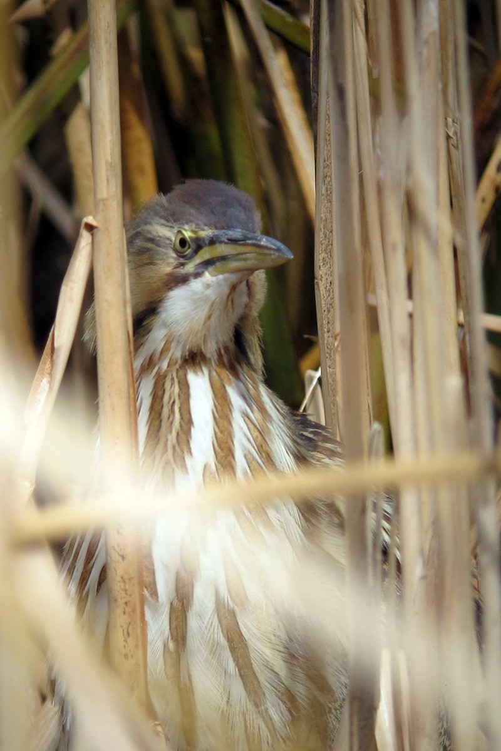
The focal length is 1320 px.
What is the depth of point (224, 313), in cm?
74.2
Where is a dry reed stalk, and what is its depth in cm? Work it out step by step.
Pixel: (372, 206)
Endpoints: (357, 22), (392, 422)
Size in pixels = sqrt((392 - 357)^2 + (422 - 22)^2) = 402 px
Actual size ≈ 19.0 cm
Distance from the camera = focal length * actual size / size in pixels = 1320 * 19.0 / 402 = 62.4 cm
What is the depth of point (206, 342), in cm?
74.0
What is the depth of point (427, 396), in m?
0.616
